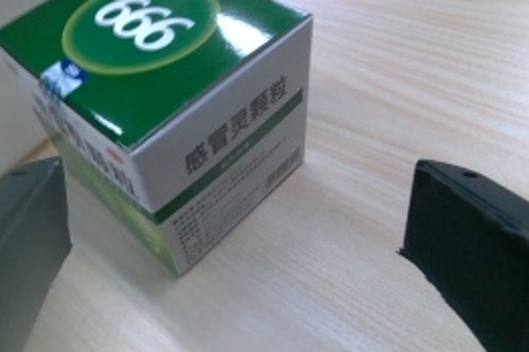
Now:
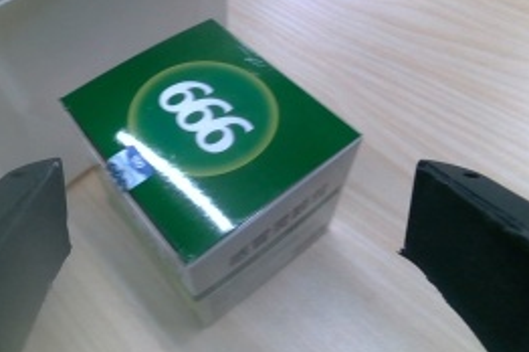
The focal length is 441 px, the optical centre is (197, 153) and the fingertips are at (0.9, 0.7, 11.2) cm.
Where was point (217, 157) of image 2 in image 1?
[158, 53]
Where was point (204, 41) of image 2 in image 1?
out of view
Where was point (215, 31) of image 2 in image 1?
out of view
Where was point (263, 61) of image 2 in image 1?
out of view
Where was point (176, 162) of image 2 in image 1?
[113, 64]
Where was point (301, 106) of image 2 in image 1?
[244, 0]
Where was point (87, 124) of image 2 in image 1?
[19, 51]
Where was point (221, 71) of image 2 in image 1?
out of view
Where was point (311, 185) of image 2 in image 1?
[266, 68]
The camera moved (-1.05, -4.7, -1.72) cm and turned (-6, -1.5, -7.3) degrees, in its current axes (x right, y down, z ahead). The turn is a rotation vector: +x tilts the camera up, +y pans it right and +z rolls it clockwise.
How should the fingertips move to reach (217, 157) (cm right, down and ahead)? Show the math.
In image 1: (158, 53)
Lens distortion: small
With the camera's turn undone = (158, 53) rotated by (6, 1.5, 7.3) degrees = (185, 0)
Parallax in y = 0 - 157 = -157 px
Pixels from centre = 0 - 153 = -153 px
Depth = (focal length · move down - pixels from centre · move ahead) / parallax = (441 · (-4.7) - (-153) · (-1.72)) / (-157) = (-2072.7 - 263.16) / (-157) = -2335.86 / (-157) = 14.9 cm
Right of the camera = (x - centre x) · depth / focal length = (217 - 197) · 14.9 / 441 = 0.7 cm
Down from the camera = (y - centre y) · depth / focal length = (157 - 153) · 14.9 / 441 = 0.1 cm
From the fingertips = (right, down, depth) - fingertips = (0.7, 0.1, 14.9) - (0.9, 0.7, 11.2) = (-0.2, -0.6, 3.7) cm
Between the fingers? no
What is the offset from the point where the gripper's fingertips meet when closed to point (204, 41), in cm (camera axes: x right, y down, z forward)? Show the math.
In image 1: out of view, so can't triangulate
Depth ≈ 18.3 cm
Right of the camera = (x - centre x) · depth / focal length = (204 - 197) · 18.3 / 441 = 0.3 cm
Down from the camera = (y - centre y) · depth / focal length = (41 - 153) · 18.3 / 441 = -4.6 cm
From the fingertips = (right, down, depth) - fingertips = (0.3, -4.6, 18.3) - (0.9, 0.7, 11.2) = (-0.6, -5.3, 7.1) cm
Between the fingers? no
